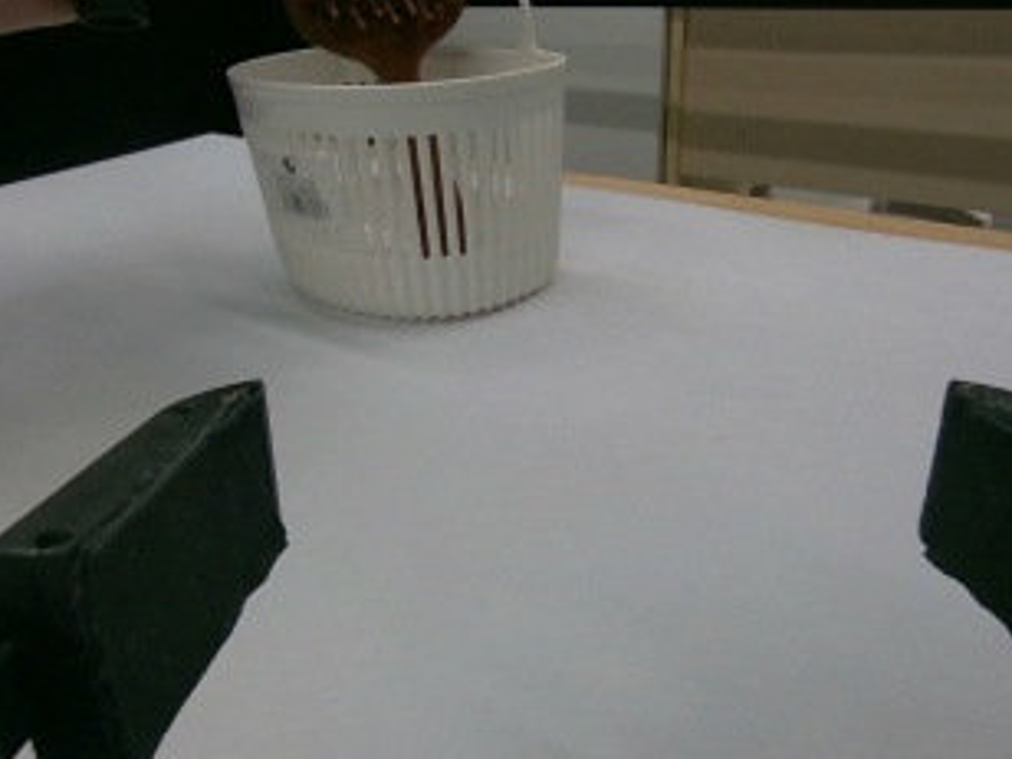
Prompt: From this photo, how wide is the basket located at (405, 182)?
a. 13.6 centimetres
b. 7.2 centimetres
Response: a.

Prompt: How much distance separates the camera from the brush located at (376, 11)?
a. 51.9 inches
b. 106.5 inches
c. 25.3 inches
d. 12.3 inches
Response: d.

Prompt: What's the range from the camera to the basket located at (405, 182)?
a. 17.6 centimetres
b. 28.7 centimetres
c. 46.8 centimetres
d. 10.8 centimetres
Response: b.

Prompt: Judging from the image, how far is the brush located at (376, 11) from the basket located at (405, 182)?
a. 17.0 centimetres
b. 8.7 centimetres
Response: b.

